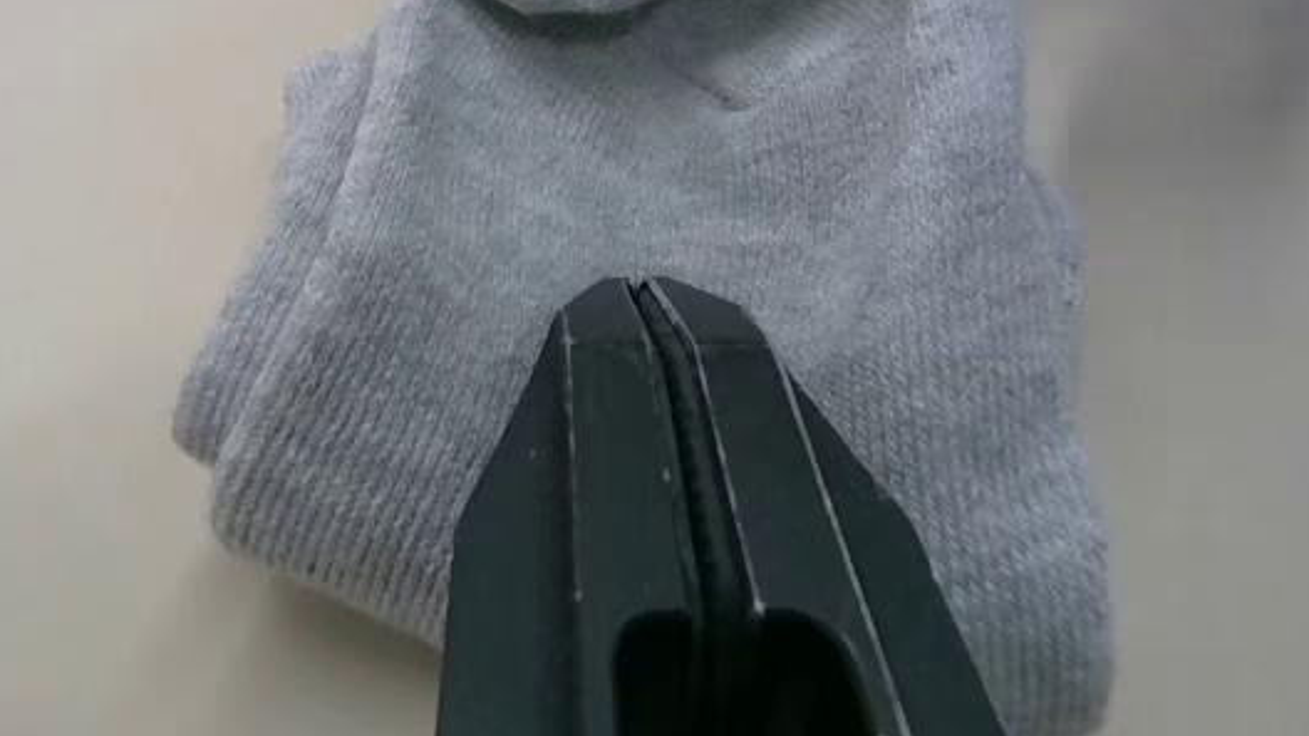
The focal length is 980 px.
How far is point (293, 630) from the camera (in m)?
0.09
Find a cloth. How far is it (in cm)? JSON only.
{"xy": [717, 63], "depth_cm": 13.2}
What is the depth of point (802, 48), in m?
0.13
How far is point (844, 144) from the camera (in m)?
0.12
